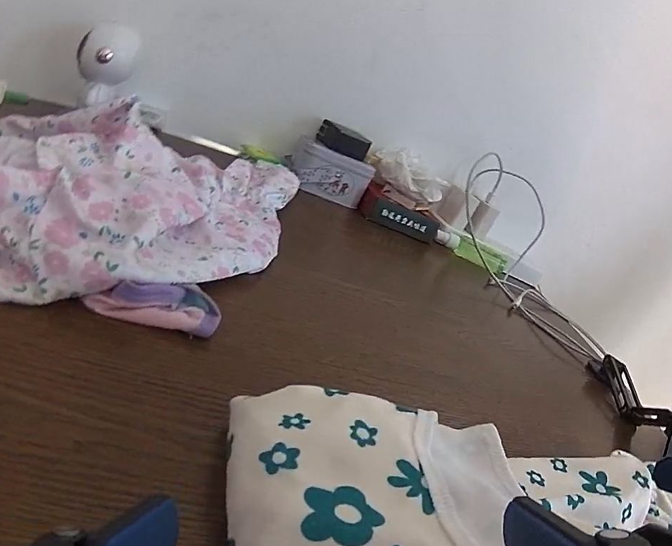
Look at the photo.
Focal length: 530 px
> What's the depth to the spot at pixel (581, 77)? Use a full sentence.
The range from the camera to the spot at pixel (581, 77) is 30.3 inches.
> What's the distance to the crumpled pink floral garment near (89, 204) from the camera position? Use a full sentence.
The camera is separated from the crumpled pink floral garment near (89, 204) by 11.8 inches.
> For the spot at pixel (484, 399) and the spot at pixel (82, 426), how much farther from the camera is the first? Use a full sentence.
The depth gap between the spot at pixel (82, 426) and the farther spot at pixel (484, 399) is 7.6 inches.
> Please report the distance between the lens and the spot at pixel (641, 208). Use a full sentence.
Relative to the camera, the spot at pixel (641, 208) sits at a depth of 35.6 inches.
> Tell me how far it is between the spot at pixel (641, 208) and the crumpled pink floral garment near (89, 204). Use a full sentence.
From the spot at pixel (641, 208) to the crumpled pink floral garment near (89, 204) it is 37.8 inches.
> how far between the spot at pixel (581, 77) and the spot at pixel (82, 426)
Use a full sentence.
Going straight from the spot at pixel (581, 77) to the spot at pixel (82, 426) covers 34.0 inches.
